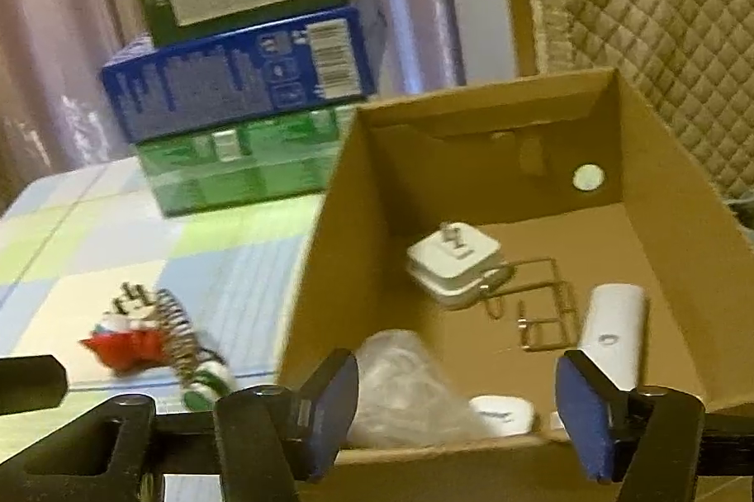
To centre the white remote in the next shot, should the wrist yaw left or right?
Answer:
Right
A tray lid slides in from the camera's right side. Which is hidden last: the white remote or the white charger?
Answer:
The white charger
